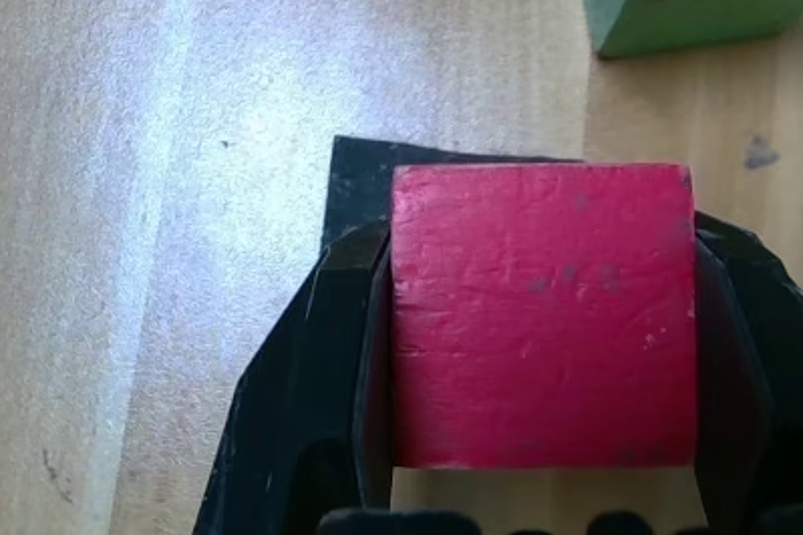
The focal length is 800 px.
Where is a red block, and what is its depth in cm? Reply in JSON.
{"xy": [542, 274], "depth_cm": 10.5}
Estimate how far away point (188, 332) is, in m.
0.15
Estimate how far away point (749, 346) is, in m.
0.09
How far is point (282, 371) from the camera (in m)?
0.09
